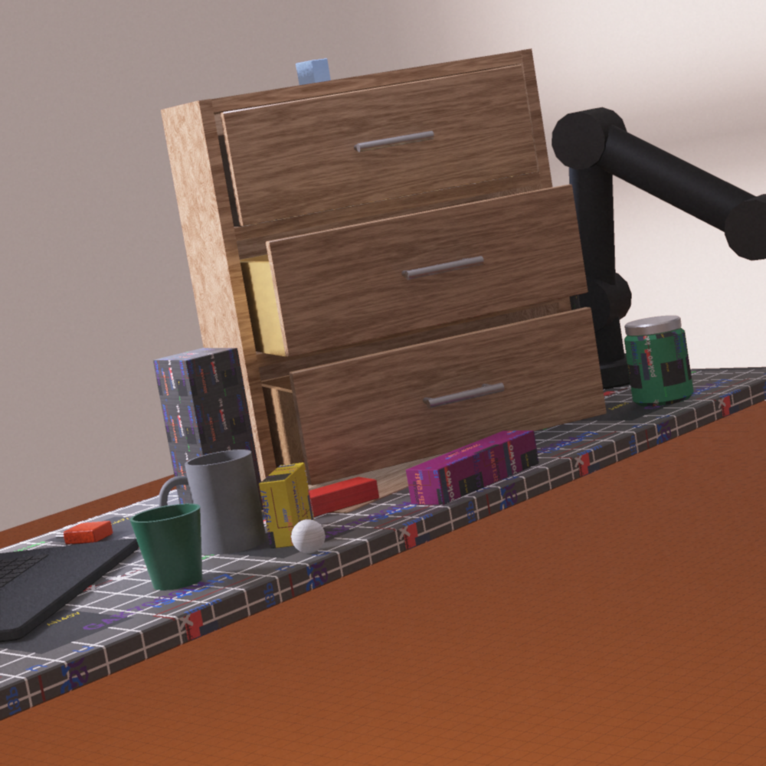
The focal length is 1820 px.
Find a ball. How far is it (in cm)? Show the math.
Position in the image: (308, 536)
Edges: (308, 519), (308, 552)
Size in the image = 552 - 519 = 33 px
Actual size ≈ 3.4 cm
Depth = focal length × actual size / size in the image = 1820 × 3.4 / 33 = 187.5 cm
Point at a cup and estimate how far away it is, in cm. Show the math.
Position in the image: (171, 545)
Edges: (142, 553), (201, 541)
Size in the image = √((201 - 142)² + (553 - 541)²) = 60 px
Actual size ≈ 6.1 cm
Depth = focal length × actual size / size in the image = 1820 × 6.1 / 60 = 185.0 cm
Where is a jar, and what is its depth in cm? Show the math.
Position in the image: (658, 361)
Edges: (651, 317), (664, 404)
Size in the image = √((664 - 651)² + (404 - 317)²) = 88 px
Actual size ≈ 11.8 cm
Depth = focal length × actual size / size in the image = 1820 × 11.8 / 88 = 244.0 cm
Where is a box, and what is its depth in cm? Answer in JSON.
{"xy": [285, 502], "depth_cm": 196.2}
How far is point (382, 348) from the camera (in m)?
2.50
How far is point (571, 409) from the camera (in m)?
2.31
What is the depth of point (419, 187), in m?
2.31
